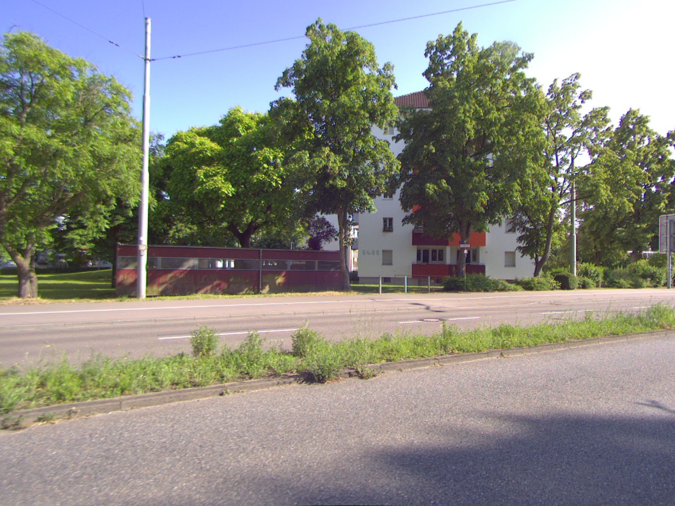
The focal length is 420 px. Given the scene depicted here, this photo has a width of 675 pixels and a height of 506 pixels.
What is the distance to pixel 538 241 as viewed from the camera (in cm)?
2770

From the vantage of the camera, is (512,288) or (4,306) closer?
(4,306)

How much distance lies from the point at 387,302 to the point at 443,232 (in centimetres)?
1362

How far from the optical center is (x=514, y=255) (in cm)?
3357

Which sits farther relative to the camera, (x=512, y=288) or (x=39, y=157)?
(x=512, y=288)

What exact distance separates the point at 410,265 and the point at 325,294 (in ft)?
59.9

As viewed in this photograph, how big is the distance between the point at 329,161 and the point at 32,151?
10945 millimetres

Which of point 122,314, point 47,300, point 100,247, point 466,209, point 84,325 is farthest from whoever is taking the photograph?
point 100,247

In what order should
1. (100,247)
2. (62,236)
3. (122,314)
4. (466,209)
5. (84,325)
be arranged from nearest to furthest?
(84,325) → (122,314) → (466,209) → (100,247) → (62,236)

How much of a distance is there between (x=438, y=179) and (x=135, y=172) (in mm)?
14090

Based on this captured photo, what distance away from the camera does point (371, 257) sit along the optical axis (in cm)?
3508

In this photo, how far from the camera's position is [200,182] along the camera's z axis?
2508cm

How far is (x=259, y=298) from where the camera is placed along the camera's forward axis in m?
15.1

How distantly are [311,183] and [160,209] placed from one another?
38.3 ft

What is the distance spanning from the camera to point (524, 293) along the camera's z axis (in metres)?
21.2

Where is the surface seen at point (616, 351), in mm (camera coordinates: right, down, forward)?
(4734, 1599, 6891)

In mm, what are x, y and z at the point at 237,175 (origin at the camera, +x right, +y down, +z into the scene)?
(-6073, -4537, 25590)

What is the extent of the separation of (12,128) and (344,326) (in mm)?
11626

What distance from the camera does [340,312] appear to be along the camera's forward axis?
12.6m

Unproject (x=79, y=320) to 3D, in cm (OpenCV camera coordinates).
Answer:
(-622, 156, 1020)

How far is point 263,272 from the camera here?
21258mm

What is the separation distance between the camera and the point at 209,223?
34105 mm

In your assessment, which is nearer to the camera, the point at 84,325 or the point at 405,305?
the point at 84,325
